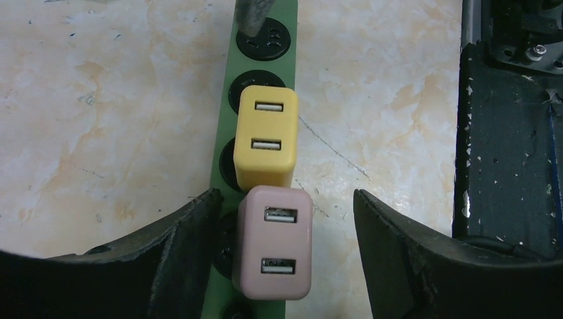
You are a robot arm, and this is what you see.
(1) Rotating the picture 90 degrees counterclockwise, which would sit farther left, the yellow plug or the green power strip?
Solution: the yellow plug
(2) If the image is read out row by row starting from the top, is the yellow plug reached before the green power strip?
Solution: yes
